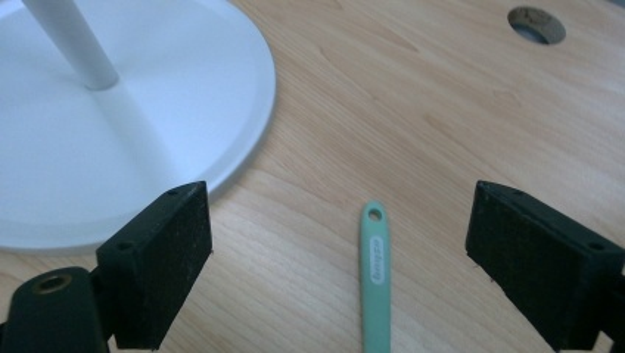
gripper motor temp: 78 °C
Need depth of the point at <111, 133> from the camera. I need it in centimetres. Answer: The camera is 17.7 cm from the point at <111, 133>.
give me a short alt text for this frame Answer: A wrist camera view of a green handle on a wood-grain table between two black gripper fingers, near a round white base.
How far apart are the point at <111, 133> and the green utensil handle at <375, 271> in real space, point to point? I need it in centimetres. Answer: Best guess: 16.1 cm.
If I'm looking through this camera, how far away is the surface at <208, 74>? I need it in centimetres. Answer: Around 20.2 cm.
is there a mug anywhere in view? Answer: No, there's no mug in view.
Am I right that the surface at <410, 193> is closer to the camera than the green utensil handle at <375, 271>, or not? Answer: no
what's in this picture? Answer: It shows a wood-grain tabletop with a green handle that has a hole at its end, a round white base with a post at the upper left, a round hole in the table at the upper right, and black gripper fingers on both sides.
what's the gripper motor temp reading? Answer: The gripper motor temp reads 78 °C.
